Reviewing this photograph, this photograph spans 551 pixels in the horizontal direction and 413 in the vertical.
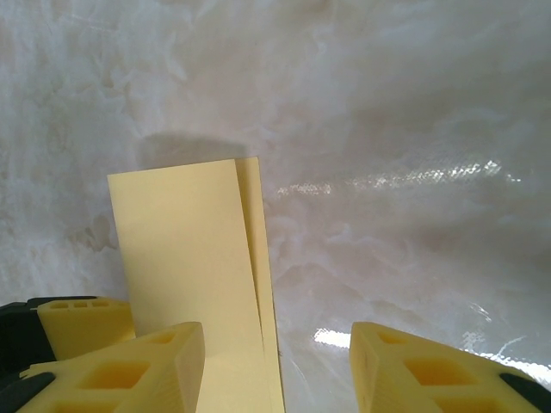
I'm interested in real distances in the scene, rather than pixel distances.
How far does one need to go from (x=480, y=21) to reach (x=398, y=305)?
0.316ft

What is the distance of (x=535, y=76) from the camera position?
93 millimetres

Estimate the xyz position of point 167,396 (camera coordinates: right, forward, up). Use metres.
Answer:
(-0.021, 0.065, -0.036)

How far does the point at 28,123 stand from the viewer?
295mm

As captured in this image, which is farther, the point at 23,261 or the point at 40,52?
the point at 23,261

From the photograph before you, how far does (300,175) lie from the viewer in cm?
14.2

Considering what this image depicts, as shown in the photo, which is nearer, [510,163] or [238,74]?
[510,163]

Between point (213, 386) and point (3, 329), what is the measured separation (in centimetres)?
11.6

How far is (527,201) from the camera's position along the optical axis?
99 mm

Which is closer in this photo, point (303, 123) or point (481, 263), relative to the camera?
point (481, 263)

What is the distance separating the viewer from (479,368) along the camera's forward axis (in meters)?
0.06

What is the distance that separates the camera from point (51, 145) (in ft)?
0.91

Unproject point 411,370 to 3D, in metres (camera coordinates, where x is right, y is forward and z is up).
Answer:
(0.028, 0.070, -0.033)

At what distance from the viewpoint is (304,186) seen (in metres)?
0.14

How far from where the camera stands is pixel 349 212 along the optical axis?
132mm

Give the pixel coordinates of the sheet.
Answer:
(185, 258)

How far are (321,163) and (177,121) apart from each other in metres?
0.09

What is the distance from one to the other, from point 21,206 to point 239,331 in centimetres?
29.8
